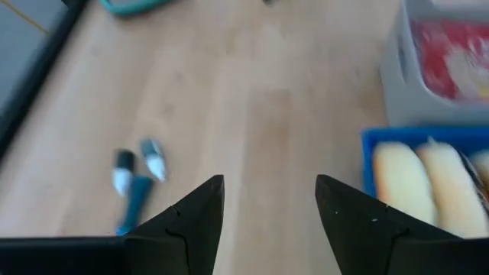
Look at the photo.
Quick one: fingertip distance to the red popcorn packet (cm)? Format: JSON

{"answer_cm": 25}

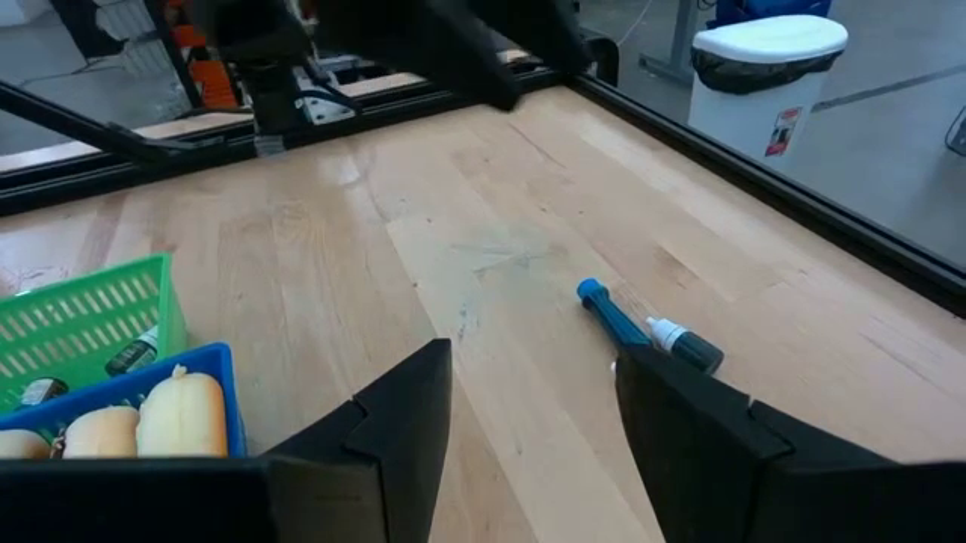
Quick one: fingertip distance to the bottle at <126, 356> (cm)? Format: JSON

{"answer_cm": 32}

